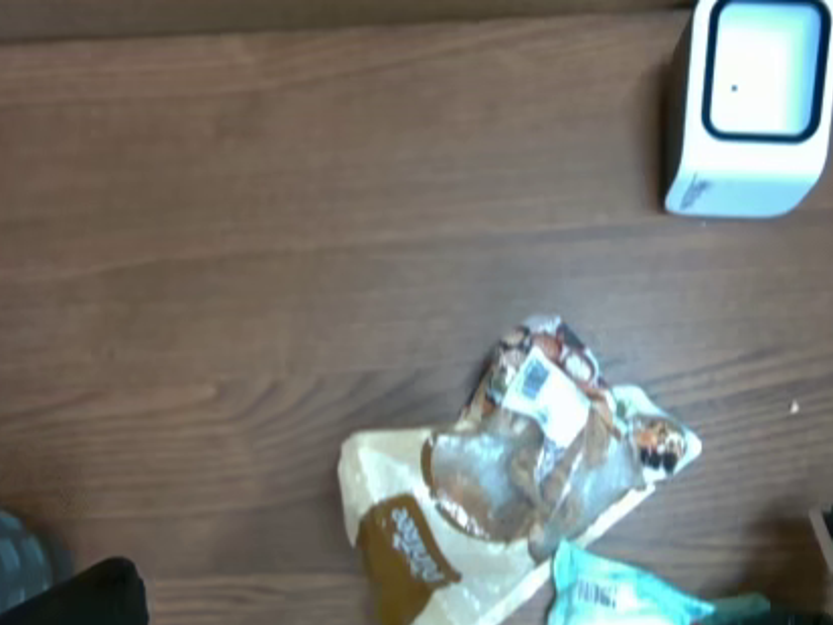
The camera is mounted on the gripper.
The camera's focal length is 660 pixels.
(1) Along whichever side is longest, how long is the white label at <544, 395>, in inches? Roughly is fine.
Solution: 2 inches
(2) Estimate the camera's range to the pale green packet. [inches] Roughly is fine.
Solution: 15 inches
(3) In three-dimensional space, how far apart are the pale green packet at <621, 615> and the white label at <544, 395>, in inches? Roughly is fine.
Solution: 5 inches
